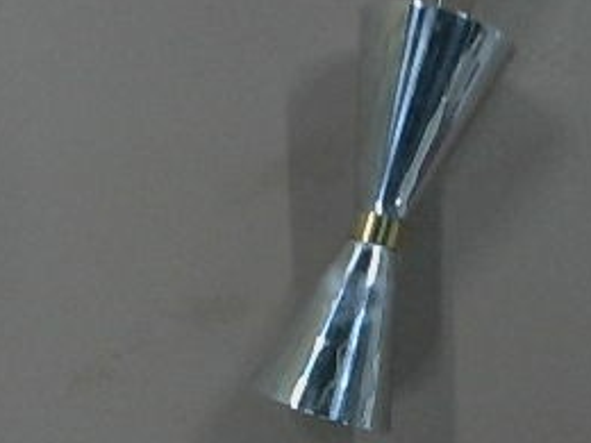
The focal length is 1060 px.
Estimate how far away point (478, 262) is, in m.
0.325
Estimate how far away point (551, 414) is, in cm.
31.8
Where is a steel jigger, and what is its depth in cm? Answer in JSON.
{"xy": [433, 57], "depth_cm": 29.7}
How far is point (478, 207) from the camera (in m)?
0.328
